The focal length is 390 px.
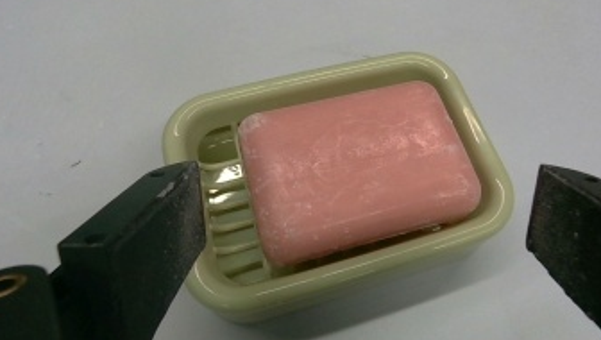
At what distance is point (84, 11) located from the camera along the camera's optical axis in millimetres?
215

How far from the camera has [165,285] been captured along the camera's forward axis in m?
0.079

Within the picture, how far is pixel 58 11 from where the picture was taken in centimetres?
21.5

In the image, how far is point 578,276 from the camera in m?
0.075

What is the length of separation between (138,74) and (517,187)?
0.192 m

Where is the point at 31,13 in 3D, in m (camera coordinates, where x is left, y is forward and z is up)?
(0.143, 0.214, 0.084)

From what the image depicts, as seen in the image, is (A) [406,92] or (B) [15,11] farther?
(B) [15,11]

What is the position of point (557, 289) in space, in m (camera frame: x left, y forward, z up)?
(-0.107, 0.156, -0.050)

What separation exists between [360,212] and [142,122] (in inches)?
4.66

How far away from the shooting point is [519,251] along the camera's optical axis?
162mm

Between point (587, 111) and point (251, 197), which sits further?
point (587, 111)

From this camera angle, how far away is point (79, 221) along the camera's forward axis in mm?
169

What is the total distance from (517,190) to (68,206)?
7.83 inches

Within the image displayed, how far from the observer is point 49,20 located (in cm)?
21.2

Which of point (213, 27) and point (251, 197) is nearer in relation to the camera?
point (251, 197)

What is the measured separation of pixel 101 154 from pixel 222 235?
77 millimetres

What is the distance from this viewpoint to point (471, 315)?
0.152 metres
